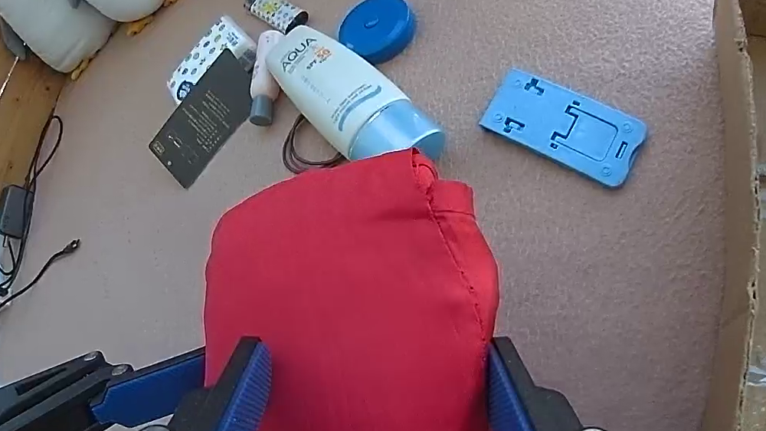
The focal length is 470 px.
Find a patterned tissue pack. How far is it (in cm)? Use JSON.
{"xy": [206, 54], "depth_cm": 32.8}
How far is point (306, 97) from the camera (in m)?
0.26
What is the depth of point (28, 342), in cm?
42.0
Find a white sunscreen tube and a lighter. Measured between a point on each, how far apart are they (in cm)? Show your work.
White sunscreen tube: at (348, 93), depth ~ 24.1 cm
Lighter: at (276, 6), depth ~ 33.3 cm
Difference across the image ~ 11.7 cm
Depth difference = 33.3 - 24.1 = 9.2 cm
Total distance = sqrt(difference across the image**2 + depth difference**2) = sqrt(11.7**2 + 9.2**2) = 14.9 cm
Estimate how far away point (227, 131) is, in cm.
32.5
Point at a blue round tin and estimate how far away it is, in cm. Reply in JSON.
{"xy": [376, 25], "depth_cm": 27.0}
